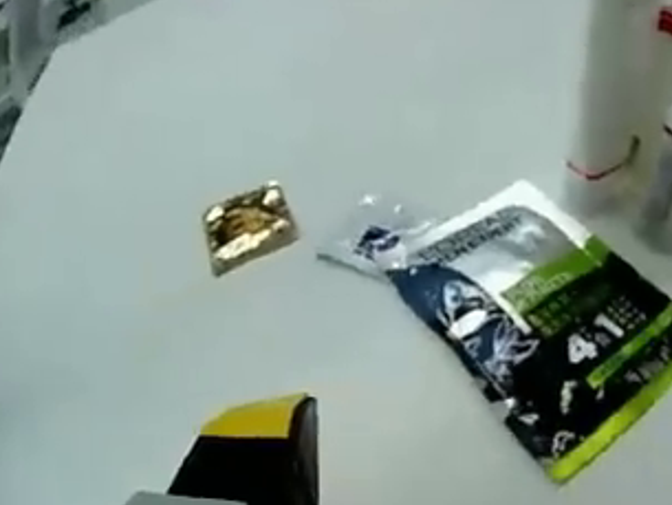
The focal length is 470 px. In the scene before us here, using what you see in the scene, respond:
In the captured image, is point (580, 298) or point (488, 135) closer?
point (580, 298)

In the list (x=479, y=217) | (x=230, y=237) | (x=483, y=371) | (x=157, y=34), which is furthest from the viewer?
(x=157, y=34)

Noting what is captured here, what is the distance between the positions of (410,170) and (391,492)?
0.216 metres

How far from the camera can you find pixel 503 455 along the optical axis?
0.187m

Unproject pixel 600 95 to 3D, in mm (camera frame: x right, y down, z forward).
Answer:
(134, -82, 204)

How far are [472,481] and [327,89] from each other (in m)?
0.361

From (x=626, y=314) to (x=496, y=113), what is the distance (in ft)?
0.689

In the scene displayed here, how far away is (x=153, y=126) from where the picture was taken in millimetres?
457

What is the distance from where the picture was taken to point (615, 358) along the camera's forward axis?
19.5 cm

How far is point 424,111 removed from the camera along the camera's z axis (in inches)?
14.72

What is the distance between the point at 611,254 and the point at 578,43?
1.044ft

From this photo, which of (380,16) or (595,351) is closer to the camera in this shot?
(595,351)

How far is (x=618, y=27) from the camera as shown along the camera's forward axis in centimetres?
17.1

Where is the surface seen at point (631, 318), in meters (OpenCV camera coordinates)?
(0.149, 0.038, 0.205)

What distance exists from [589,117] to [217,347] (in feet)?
0.813

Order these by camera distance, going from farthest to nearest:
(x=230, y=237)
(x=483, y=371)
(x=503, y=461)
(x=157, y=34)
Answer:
1. (x=157, y=34)
2. (x=230, y=237)
3. (x=483, y=371)
4. (x=503, y=461)

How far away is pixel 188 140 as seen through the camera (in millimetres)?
421

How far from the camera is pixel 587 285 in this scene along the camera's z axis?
226mm

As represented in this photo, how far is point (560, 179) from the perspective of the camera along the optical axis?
29.0 cm

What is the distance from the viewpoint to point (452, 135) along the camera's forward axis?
34.4cm

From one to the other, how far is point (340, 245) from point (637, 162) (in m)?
0.192

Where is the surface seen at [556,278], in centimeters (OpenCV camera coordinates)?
(11.8, 1.6, 23.3)
